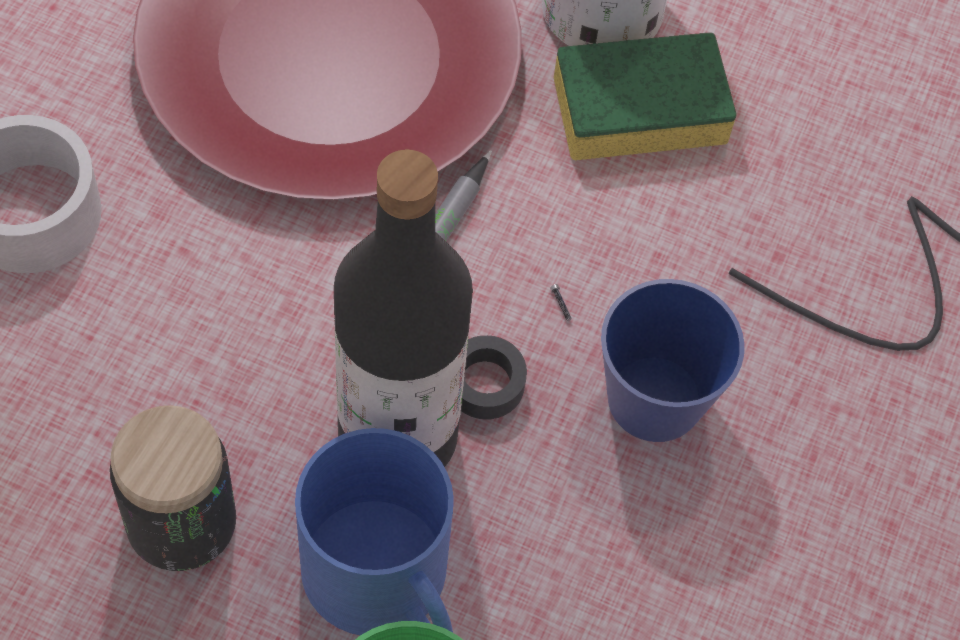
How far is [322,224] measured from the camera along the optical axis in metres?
1.248

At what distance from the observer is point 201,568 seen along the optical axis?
1.129m

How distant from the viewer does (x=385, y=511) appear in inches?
45.22

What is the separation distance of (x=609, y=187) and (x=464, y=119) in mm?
109

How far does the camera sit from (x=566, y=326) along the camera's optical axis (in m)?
1.221

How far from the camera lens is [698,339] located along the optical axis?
117.8cm

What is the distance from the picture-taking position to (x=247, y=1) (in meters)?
1.327

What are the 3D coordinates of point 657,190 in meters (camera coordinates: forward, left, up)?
(1.275, -0.121, 0.089)

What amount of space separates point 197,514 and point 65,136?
11.77 inches

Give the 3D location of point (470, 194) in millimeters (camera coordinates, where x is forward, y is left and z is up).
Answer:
(1249, 6, 84)

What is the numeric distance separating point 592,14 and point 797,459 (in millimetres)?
337

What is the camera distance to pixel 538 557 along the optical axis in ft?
3.753

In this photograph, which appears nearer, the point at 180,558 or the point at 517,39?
the point at 180,558

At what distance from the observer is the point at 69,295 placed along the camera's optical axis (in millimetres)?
1212

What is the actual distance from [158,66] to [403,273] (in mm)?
391

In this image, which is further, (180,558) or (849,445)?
(849,445)

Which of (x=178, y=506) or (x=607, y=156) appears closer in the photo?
(x=178, y=506)
